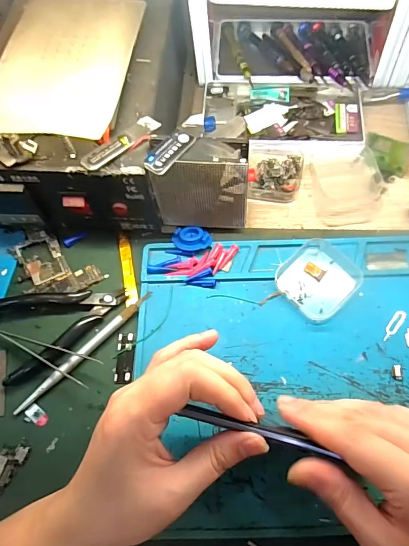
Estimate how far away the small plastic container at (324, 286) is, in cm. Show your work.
Opposite edges: (292, 255), (345, 304)
Actual size across the line of sight ≈ 6.5 cm
Apparent size = √((345 - 292)² + (304 - 255)²) = 72 px
Focal length ≈ 370 px
Depth = focal length · actual size / apparent size = 370 · 6.5 / 72 = 33.4 cm
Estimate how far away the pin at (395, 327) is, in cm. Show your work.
Opposite edges: (403, 311), (383, 341)
Actual size across the line of sight ≈ 3.1 cm
Apparent size = √((403 - 383)² + (341 - 311)²) = 36 px
Depth = focal length · actual size / apparent size = 370 · 3.1 / 36 = 31.9 cm
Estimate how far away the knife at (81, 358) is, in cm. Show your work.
Opposite edges: (13, 415), (150, 295)
Actual size across the line of sight ≈ 15.6 cm
Apparent size = √((150 - 13)² + (415 - 295)²) = 182 px
Depth = focal length · actual size / apparent size = 370 · 15.6 / 182 = 31.7 cm
